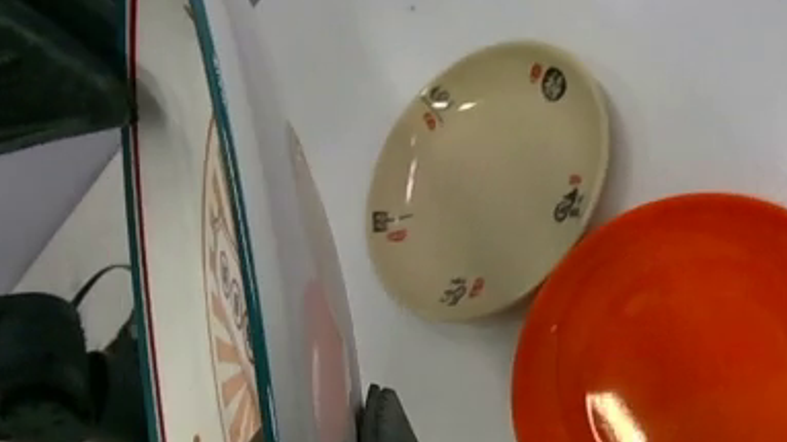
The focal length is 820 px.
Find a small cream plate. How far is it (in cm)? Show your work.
Pixel: (490, 179)
Endpoints: (391, 293), (583, 65)
Apparent size = sqrt((583 - 391)^2 + (293 - 65)^2) = 298 px
Real size ≈ 15.2 cm
Distance from the camera = focal length * real size / apparent size = 820 * 15.2 / 298 = 41.8 cm
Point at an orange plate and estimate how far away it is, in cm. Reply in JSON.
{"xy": [709, 373], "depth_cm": 31.7}
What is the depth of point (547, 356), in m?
0.36
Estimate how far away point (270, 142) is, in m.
0.10
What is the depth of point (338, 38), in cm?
56.2
